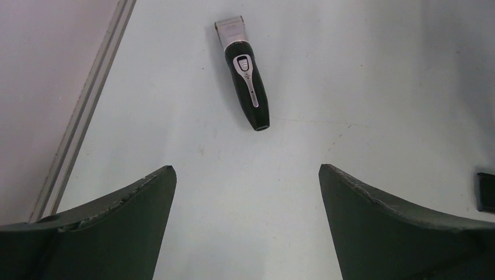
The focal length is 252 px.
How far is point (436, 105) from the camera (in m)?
0.35
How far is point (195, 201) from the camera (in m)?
0.32
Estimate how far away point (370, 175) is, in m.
0.33
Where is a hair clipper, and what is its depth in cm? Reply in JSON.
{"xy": [247, 87], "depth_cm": 32.7}
